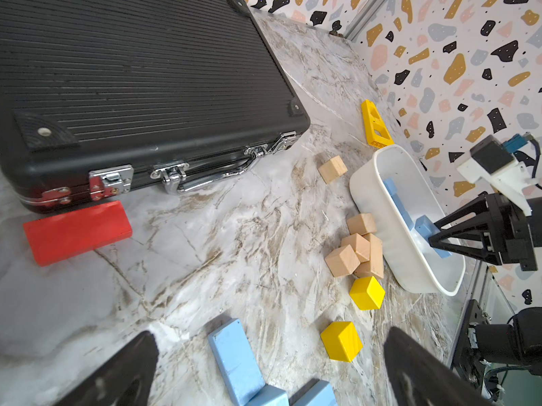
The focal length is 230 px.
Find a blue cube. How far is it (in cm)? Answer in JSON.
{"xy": [228, 340], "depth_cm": 20.4}
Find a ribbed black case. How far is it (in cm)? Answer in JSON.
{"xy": [151, 83], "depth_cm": 19.5}
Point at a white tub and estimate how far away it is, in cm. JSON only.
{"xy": [424, 272], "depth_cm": 34.3}
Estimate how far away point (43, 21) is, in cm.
16.6
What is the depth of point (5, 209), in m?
0.166
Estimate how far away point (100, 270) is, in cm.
18.3
